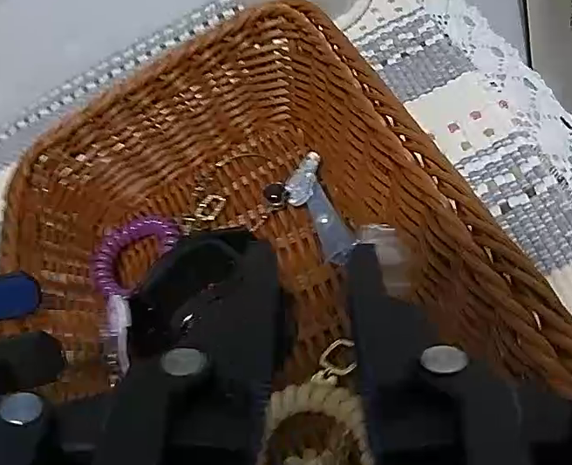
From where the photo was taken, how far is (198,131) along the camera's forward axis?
29.2 cm

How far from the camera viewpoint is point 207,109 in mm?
286

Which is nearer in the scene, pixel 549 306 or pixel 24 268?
pixel 549 306

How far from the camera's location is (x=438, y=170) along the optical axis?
0.549ft

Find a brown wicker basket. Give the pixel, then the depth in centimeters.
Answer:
(445, 187), 16.3 centimeters

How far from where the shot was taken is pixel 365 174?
0.207 m

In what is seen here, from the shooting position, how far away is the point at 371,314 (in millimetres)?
98

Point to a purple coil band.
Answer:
[131, 239]

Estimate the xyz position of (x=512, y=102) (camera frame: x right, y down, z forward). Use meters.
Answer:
(0.112, -0.061, 0.242)

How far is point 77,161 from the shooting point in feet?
0.945

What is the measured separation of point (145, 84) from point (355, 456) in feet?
0.683

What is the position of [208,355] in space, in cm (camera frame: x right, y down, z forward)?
(-1.3, 2.1, 9.0)

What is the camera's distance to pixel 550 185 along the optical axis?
0.211 m

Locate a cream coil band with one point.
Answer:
[313,454]

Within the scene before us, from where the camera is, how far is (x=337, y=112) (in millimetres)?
227

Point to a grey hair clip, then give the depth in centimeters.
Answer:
(313, 199), 23.4 centimeters

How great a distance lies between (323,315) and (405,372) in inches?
5.13

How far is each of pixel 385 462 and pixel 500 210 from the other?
0.168 m

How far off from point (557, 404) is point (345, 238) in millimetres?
144

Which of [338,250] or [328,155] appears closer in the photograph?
[338,250]

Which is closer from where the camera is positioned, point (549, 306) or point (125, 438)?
point (125, 438)
